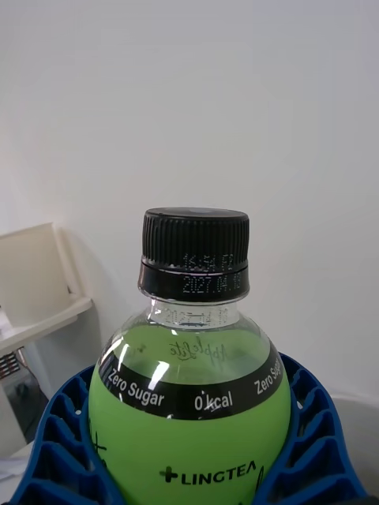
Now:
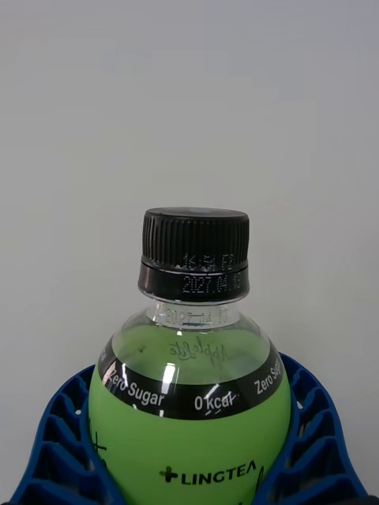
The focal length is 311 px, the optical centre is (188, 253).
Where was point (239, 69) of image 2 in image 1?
out of view
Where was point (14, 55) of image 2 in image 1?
out of view
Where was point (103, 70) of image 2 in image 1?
out of view
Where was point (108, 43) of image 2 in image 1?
out of view
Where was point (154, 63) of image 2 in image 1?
out of view
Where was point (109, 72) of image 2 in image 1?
out of view
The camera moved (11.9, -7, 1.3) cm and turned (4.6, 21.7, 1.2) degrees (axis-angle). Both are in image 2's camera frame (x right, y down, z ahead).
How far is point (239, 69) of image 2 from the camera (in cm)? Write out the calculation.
Same point in image 1: out of view, so can't triangulate
Depth ≈ 27.1 cm
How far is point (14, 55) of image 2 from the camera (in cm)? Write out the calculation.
Same point in image 1: out of view, so can't triangulate
Depth ≈ 30.7 cm
